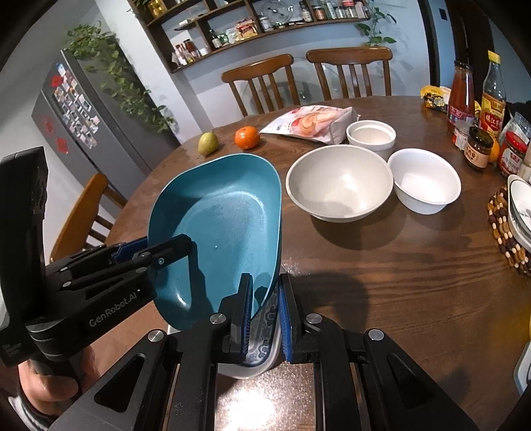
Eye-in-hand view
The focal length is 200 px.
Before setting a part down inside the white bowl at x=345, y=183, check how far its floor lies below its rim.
approximately 0.051 m
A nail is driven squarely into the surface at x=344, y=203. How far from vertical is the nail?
approximately 7°
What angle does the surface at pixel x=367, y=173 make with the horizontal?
approximately 56°
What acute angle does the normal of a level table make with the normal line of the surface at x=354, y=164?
approximately 56°
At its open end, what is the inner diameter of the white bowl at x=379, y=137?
approximately 0.078 m
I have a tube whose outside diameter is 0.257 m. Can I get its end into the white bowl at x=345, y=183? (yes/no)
no
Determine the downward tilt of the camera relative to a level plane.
approximately 46°
